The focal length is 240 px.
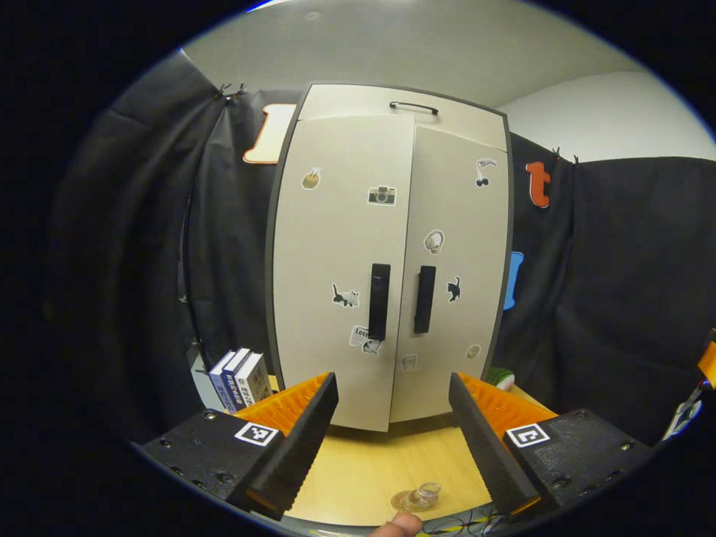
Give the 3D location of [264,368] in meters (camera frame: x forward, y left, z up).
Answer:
(0.634, 0.297, -0.338)

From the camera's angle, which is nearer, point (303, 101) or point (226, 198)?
point (303, 101)

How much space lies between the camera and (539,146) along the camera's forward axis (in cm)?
79.5

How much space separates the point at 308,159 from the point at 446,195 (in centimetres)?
28.6

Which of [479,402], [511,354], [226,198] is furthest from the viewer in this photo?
[511,354]

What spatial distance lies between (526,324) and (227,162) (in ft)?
5.086

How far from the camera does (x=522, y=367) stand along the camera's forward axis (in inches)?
39.43

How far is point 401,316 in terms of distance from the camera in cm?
46.2

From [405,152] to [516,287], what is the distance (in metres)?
0.908

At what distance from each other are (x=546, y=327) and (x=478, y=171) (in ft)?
3.604

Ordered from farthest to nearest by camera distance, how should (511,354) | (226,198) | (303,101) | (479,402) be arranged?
(511,354), (226,198), (303,101), (479,402)

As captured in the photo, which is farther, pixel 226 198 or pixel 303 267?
pixel 226 198

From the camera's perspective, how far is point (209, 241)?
69.9cm

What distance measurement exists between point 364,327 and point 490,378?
0.673m

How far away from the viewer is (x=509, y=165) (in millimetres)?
434

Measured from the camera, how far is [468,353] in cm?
48.6

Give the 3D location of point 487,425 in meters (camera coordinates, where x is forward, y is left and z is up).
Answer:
(0.072, -0.054, -0.080)

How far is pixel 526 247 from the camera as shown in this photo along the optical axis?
0.901 meters

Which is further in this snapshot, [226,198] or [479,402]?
[226,198]

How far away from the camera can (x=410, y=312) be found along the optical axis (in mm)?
460

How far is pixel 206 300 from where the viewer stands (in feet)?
2.328

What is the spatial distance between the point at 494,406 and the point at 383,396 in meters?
0.473

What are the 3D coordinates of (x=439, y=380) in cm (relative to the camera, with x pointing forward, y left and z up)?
(49.3, -18.8, -30.7)
